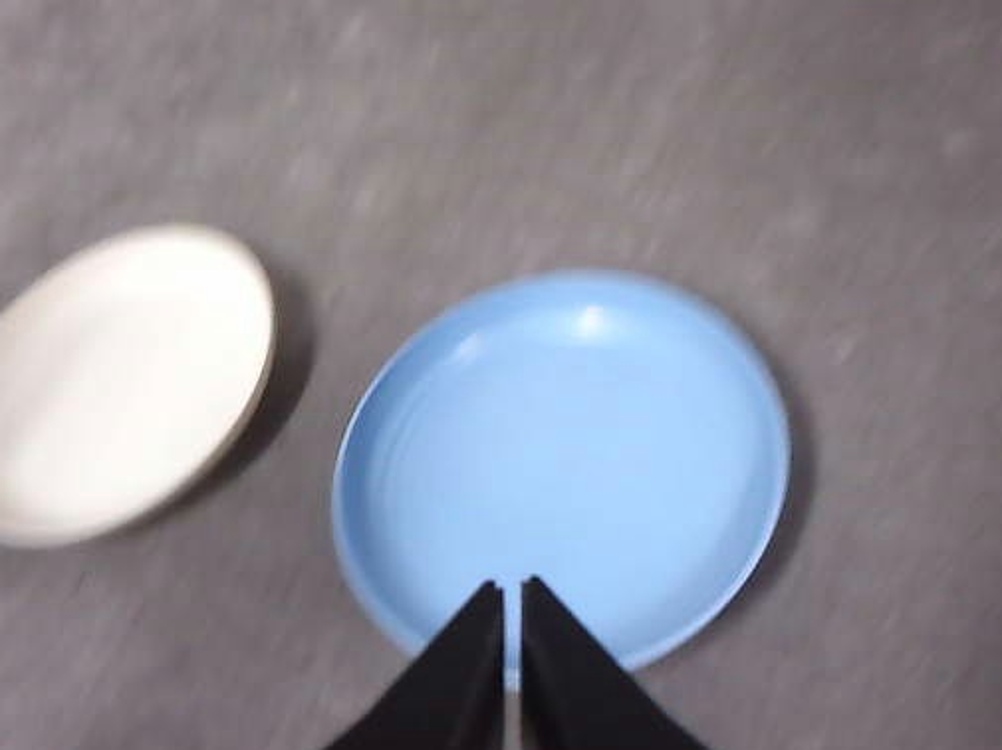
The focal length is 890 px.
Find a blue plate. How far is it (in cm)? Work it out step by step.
Position in the image: (578, 431)
Edge pixels: (334, 505), (789, 443)
Size in the image = sqrt((789 - 334)^2 + (505 - 443)^2) = 459 px
Physical size: about 19.9 cm
Distance from the camera = focal length * physical size / size in the image = 890 * 19.9 / 459 = 38.6 cm
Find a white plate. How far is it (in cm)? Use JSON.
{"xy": [120, 375], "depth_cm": 51.4}
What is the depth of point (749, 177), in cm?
47.5
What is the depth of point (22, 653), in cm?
43.7
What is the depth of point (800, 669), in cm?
34.1
